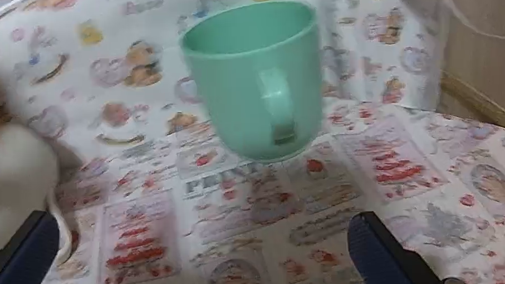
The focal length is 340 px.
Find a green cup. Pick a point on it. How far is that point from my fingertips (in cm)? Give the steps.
Where the fingertips would meet: at (207, 208), depth ≈ 12.9 cm
Green cup: at (255, 59), depth ≈ 17.6 cm
Forward = object depth − fingertip depth = 17.6 − 12.9 = 4.7 cm
Right of the fingertips ≈ 2.5 cm
Down from the fingertips ≈ -6.5 cm
Straight-line distance = √(forward² + right² + down²) = √(4.7² + 2.5² + (-6.5)²) = 8.4 cm
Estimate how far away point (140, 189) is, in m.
0.247
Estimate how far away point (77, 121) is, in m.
0.271
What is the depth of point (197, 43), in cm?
23.7
